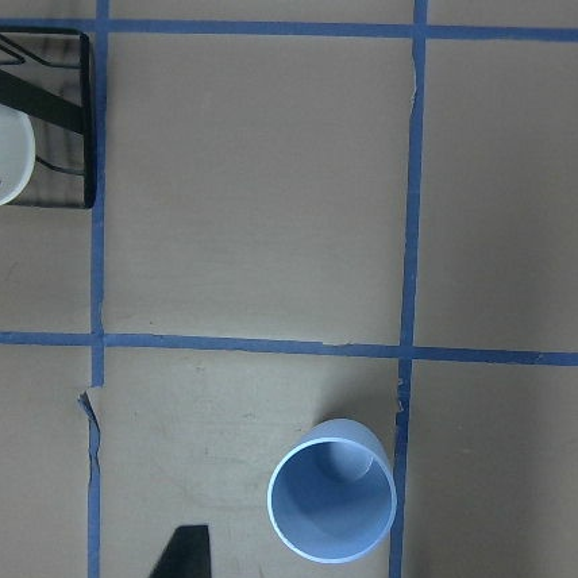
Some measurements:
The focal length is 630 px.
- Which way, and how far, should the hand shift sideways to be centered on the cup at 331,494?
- My estimate is 27 millimetres left.
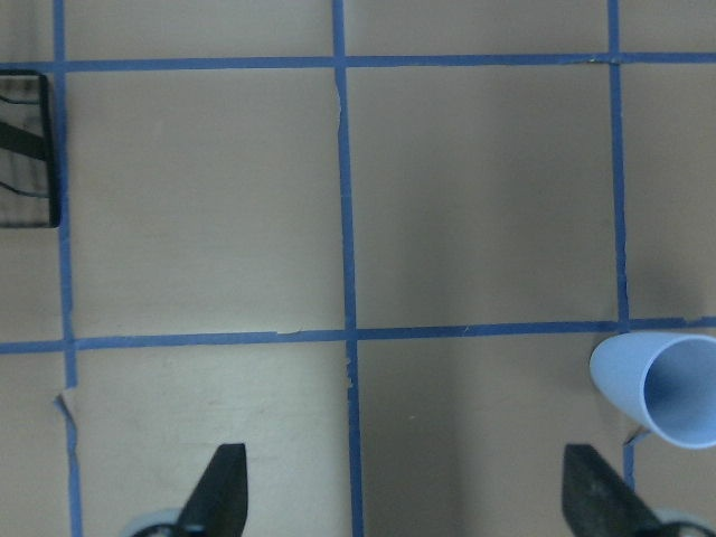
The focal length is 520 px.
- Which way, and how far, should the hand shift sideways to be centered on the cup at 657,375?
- My estimate is 242 millimetres right.
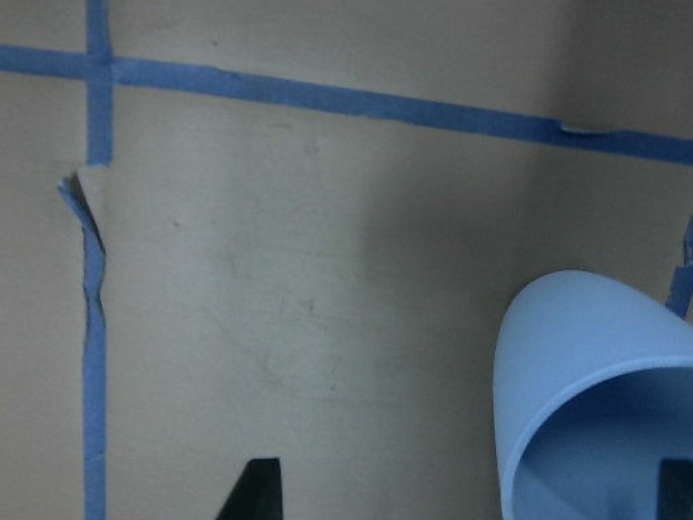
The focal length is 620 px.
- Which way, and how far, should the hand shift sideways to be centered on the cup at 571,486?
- My estimate is 41 millimetres right.
